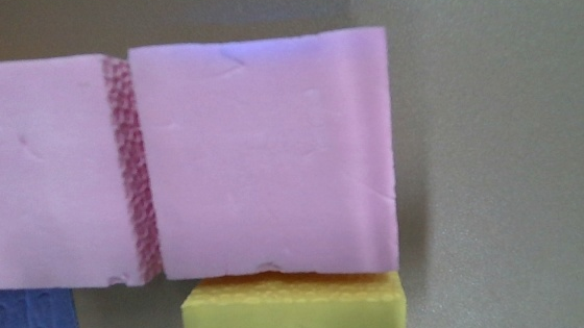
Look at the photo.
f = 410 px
Not the length, the width: how wide is the pale pink block at (267, 133)?

~6.0 cm

